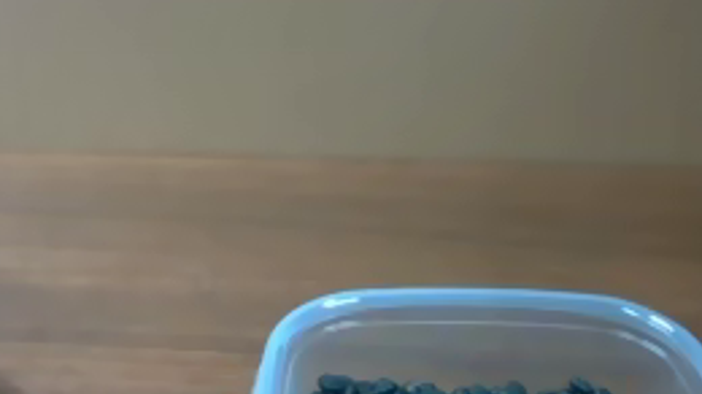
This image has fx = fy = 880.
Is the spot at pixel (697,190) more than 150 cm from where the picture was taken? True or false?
False
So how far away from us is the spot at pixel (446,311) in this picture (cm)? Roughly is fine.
34 cm
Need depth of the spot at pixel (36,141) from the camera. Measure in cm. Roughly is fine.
64 cm
